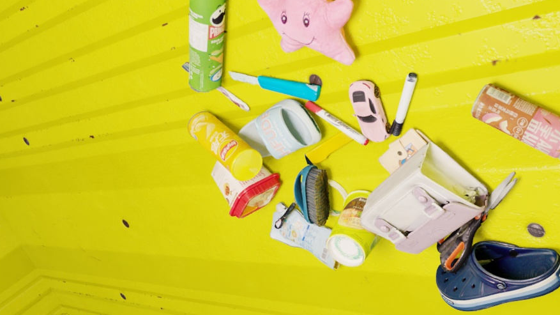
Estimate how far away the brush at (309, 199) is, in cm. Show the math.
Edge pixels: (310, 164), (314, 224)
True size across the view: about 12.2 cm
Size in pixels = sqrt((314 - 310)^2 + (224 - 164)^2) = 60 px
Focal length: about 590 px
Distance from the camera = focal length * true size / size in pixels = 590 * 12.2 / 60 = 120.0 cm
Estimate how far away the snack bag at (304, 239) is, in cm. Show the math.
Edge pixels: (270, 230), (338, 265)
True size across the view: about 17.2 cm
Size in pixels = sqrt((338 - 270)^2 + (265 - 230)^2) = 76 px
Distance from the camera = focal length * true size / size in pixels = 590 * 17.2 / 76 = 133.5 cm
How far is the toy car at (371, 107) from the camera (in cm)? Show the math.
Edge pixels: (360, 80), (377, 142)
True size across the view: about 11.4 cm
Size in pixels = sqrt((377 - 360)^2 + (142 - 80)^2) = 64 px
Distance from the camera = focal length * true size / size in pixels = 590 * 11.4 / 64 = 105.1 cm
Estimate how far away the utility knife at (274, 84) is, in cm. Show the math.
Edge pixels: (231, 78), (320, 92)
True size across the view: about 17.7 cm
Size in pixels = sqrt((320 - 231)^2 + (92 - 78)^2) = 90 px
Distance from the camera = focal length * true size / size in pixels = 590 * 17.7 / 90 = 116.0 cm
